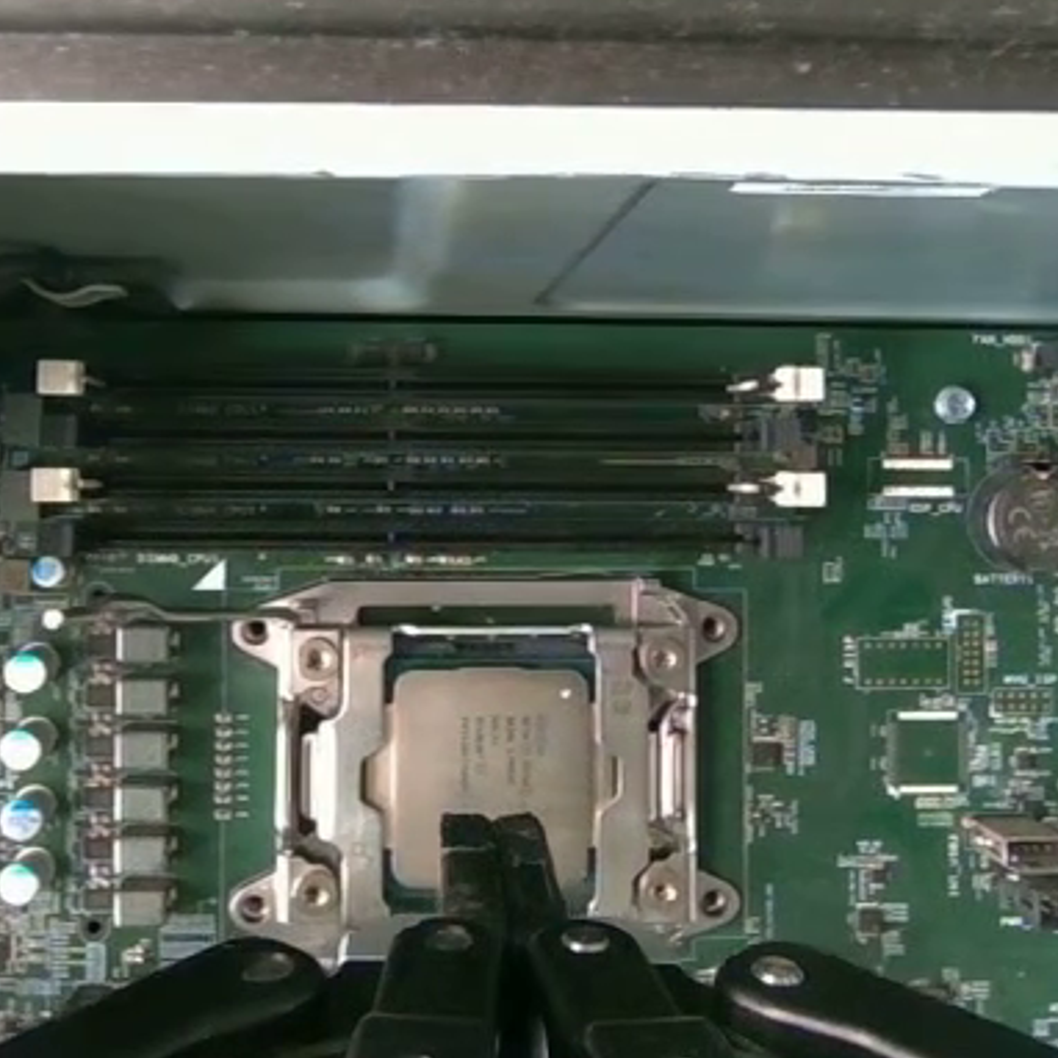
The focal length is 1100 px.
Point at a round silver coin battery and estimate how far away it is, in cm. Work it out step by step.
Location: (1026, 516)
Edge pixels: (1027, 469), (1027, 571)
Size in pixels = 571 - 469 = 102 px
Actual size: about 2.1 cm
Distance = focal length * actual size / size in pixels = 1100 * 2.1 / 102 = 22.6 cm
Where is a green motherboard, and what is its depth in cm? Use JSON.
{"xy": [915, 682], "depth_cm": 22.8}
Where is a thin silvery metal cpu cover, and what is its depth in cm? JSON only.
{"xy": [311, 771], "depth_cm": 21.8}
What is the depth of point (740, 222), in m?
0.148
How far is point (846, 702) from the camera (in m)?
0.227
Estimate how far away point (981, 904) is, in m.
0.226
